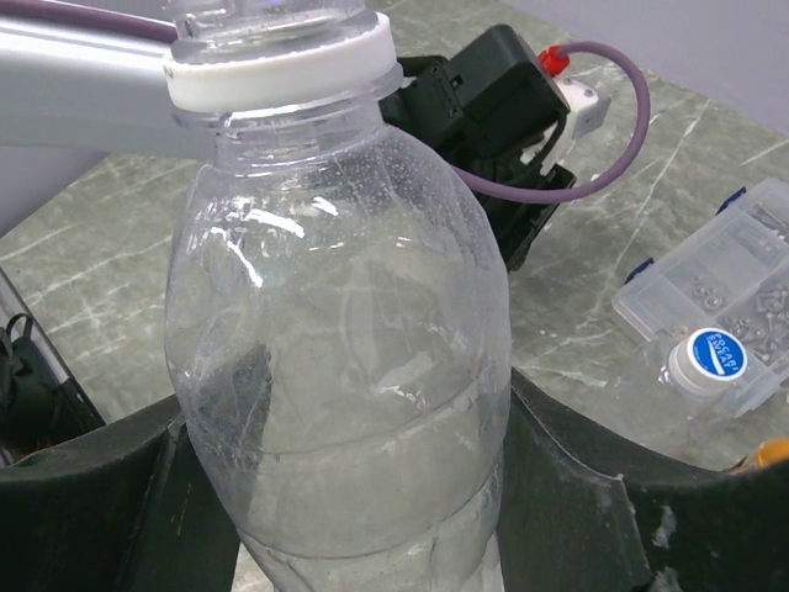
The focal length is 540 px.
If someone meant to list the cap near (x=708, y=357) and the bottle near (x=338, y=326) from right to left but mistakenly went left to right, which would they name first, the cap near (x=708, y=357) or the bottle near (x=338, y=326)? the bottle
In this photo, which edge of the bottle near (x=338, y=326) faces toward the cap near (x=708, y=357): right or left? right
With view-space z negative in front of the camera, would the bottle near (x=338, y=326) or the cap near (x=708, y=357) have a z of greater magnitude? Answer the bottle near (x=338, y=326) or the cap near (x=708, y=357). the cap
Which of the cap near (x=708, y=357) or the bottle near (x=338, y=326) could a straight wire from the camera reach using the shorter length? the bottle
